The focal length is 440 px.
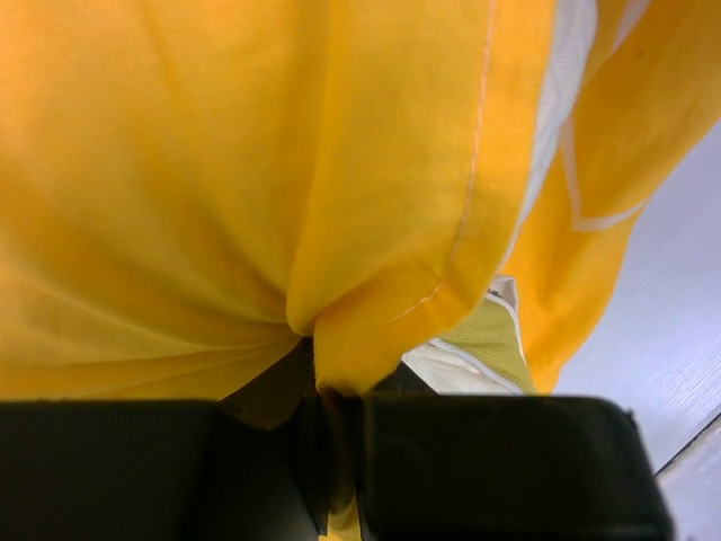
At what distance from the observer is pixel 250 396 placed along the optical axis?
0.081 meters

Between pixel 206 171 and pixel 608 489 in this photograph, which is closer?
pixel 608 489

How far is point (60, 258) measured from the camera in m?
0.165

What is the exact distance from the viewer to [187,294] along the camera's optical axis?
17.0cm

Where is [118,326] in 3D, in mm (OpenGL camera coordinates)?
(-97, -20, -171)

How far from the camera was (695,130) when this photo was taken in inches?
8.15

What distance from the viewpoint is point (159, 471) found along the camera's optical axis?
3.1cm

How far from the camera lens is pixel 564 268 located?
23.8 cm

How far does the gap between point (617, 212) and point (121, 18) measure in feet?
0.764

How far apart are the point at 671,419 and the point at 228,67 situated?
13.95 inches

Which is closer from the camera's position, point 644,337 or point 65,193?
point 65,193

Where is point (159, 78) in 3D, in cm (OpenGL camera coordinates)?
(-7.3, 6.9, -15.4)

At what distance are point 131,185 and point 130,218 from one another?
0.012 m

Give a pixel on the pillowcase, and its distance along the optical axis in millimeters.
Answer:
[225, 170], 160 millimeters

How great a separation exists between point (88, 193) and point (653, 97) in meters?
0.248

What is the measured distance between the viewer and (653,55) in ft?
0.650

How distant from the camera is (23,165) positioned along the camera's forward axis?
0.514 feet
